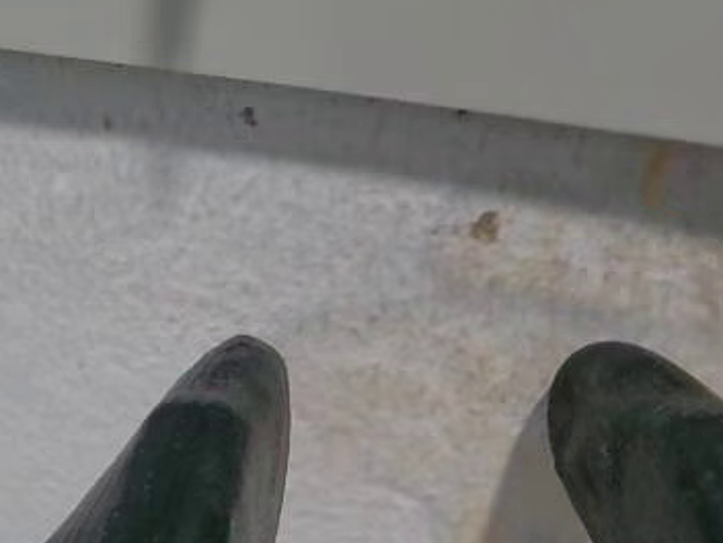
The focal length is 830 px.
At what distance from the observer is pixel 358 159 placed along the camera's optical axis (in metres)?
0.099

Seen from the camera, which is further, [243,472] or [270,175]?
[270,175]

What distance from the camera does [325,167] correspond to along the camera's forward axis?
0.101 metres

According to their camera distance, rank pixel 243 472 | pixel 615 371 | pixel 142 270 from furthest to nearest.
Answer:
pixel 142 270 → pixel 615 371 → pixel 243 472

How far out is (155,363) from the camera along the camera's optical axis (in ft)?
0.408

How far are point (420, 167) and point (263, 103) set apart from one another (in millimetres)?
20

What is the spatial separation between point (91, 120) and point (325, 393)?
1.89 inches

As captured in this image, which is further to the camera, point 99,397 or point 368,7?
point 99,397

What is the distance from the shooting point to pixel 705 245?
0.089 metres

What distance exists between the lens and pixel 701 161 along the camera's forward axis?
0.281 feet

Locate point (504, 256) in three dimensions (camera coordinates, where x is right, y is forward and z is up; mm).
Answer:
(17, 98, 2)

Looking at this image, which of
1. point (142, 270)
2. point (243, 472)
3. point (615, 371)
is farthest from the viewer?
point (142, 270)

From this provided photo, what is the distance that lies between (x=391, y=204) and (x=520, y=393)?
0.029 metres

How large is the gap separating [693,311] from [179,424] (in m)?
0.057

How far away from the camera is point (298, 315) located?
0.112m

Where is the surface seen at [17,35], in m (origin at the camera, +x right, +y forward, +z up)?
(-0.043, 0.106, 0.029)

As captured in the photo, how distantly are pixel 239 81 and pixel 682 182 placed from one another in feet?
0.169

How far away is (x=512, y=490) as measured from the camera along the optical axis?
111mm

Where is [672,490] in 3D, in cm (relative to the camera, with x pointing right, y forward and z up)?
(3.0, 7.9, -2.1)

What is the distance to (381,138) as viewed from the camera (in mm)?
96

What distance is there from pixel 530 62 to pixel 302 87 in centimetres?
2.7

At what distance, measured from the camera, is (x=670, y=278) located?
92mm

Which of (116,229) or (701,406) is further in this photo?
(116,229)
